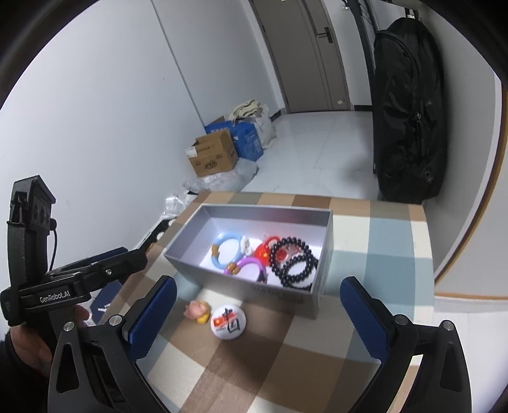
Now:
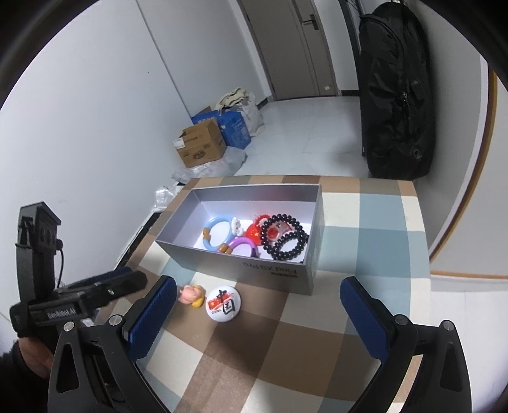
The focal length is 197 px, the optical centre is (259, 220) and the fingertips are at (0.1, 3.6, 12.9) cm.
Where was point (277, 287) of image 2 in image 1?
[283, 310]
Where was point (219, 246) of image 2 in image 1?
[227, 265]
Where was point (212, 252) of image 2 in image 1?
[220, 272]
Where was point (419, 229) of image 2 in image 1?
[427, 256]
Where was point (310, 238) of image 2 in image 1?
[319, 263]
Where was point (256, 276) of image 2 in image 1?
[263, 298]
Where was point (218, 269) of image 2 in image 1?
[225, 288]
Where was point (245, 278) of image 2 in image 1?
[251, 299]
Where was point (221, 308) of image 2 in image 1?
[226, 327]
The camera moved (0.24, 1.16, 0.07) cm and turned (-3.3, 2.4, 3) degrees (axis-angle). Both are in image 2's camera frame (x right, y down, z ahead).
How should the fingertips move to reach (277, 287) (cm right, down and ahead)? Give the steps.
In image 1: (283, 310)
Lens distortion: small
Corrected for the turn = (283, 310) rotated by (3.3, -2.4, -3) degrees = (278, 295)
Parallax in y = 295 − 287 = 8 px, too small to triangulate
Depth ≈ 18.9 cm
Right of the camera ≈ 1.9 cm
Down from the camera ≈ 6.7 cm
Offset = (right, down, depth) − fingertips = (1.9, 6.7, 18.9) − (0.1, 3.6, 12.9) = (1.8, 3.1, 6.0) cm
Between the fingers? no
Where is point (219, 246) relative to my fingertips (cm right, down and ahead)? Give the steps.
In image 1: (227, 265)
Lens distortion: small
Corrected for the turn = (227, 265) rotated by (3.3, -2.4, -3) degrees = (221, 255)
Parallax in y = 255 − 246 = 9 px, too small to triangulate
Depth ≈ 24.1 cm
Right of the camera = (x − centre x) × depth / focal length = (219 − 259) × 24.1 / 197 = -4.9 cm
Down from the camera = (y − centre y) × depth / focal length = (246 − 220) × 24.1 / 197 = 3.2 cm
Offset = (right, down, depth) − fingertips = (-4.9, 3.2, 24.1) − (0.1, 3.6, 12.9) = (-5.0, -0.4, 11.2) cm
Between the fingers? no
